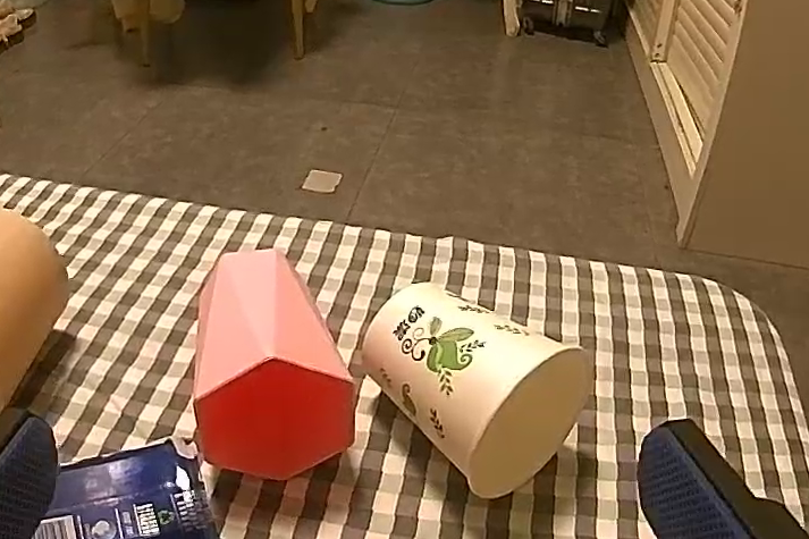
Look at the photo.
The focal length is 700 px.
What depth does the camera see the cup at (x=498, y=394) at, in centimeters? 24.5
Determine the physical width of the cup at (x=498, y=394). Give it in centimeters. 5.7
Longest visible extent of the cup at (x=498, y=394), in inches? 3.8
